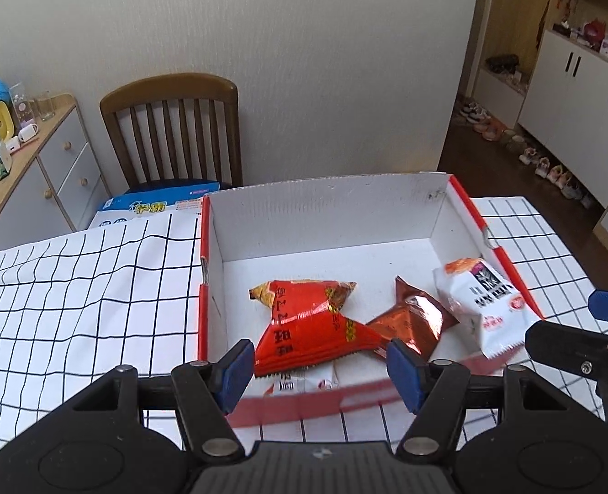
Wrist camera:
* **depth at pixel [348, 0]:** 31.0 inches.
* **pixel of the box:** [319, 215]
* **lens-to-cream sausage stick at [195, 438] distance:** Not in the image.
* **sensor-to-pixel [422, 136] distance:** 46.8 inches.
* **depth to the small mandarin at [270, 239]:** Not found.
